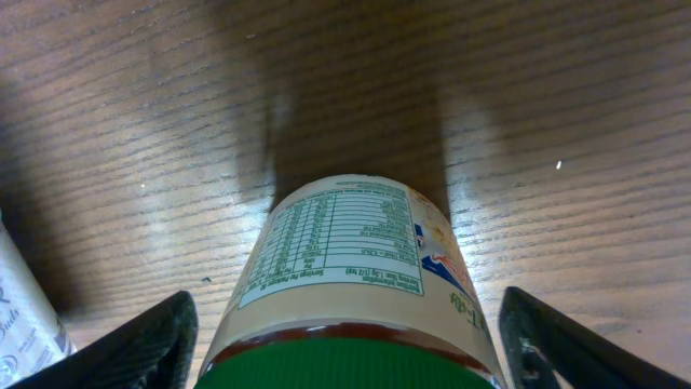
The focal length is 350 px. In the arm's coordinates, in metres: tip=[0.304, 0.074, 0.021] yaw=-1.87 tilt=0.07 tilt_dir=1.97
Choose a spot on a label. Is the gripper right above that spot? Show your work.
Label: at (356, 259)
Spot straight below the gripper: (347, 246)
Error right in the image ≈ 0.004 m
Error up in the image ≈ 0.028 m (measured in the arm's xy plane; from this camera angle, the point appears below the landing spot)
Image right, in the arm's axes = (cos(yaw), sin(yaw)) = (cos(-1.87), sin(-1.87)) = (-0.295, -0.956)
Image up, in the arm's axes = (-sin(yaw), cos(yaw)) = (0.956, -0.295)
Move = error right * image right + error up * image up = 0.004 * (-0.295, -0.956) + 0.028 * (0.956, -0.295) = (0.026, -0.012) m
Target = tip + move = (0.304, 0.074) + (0.026, -0.012) = (0.330, 0.062) m
Distance to move = sqrt(0.026^2 + (-0.012)^2) = 0.029 m
Lined up (within 0.02 m)? 0.029 >= 0.02, so no
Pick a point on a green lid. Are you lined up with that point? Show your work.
Green lid: at (337, 362)
Spot straight below the gripper: (347, 246)
Error right in the image ≈ 0.002 m
Error up in the image ≈ 0.026 m (measured in the arm's xy plane; from this camera angle, the point appears below the landing spot)
Image right, in the arm's axes = (cos(yaw), sin(yaw)) = (cos(-1.87), sin(-1.87)) = (-0.295, -0.956)
Image up, in the arm's axes = (-sin(yaw), cos(yaw)) = (0.956, -0.295)
Move = error right * image right + error up * image up = 0.002 * (-0.295, -0.956) + 0.026 * (0.956, -0.295) = (0.024, -0.010) m
Target = tip + move = (0.304, 0.074) + (0.024, -0.010) = (0.328, 0.064) m
Distance to move = sqrt(0.024^2 + (-0.010)^2) = 0.026 m
Lined up (within 0.02 m)? 0.026 >= 0.02, so no
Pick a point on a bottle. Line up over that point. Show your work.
Bottle: at (353, 312)
Spot straight below the gripper: (347, 246)
Error right in the image ≈ 0.003 m
Error up in the image ≈ 0.027 m (measured in the arm's xy plane; from this camera angle, the point appears below the landing spot)
Image right, in the arm's axes = (cos(yaw), sin(yaw)) = (cos(-1.87), sin(-1.87)) = (-0.295, -0.956)
Image up, in the arm's axes = (-sin(yaw), cos(yaw)) = (0.956, -0.295)
Move = error right * image right + error up * image up = 0.003 * (-0.295, -0.956) + 0.027 * (0.956, -0.295) = (0.025, -0.011) m
Target = tip + move = (0.304, 0.074) + (0.025, -0.011) = (0.329, 0.063) m
Distance to move = sqrt(0.025^2 + (-0.011)^2) = 0.027 m
Lined up before moving (within 0.02 m)? 0.027 >= 0.02, so no
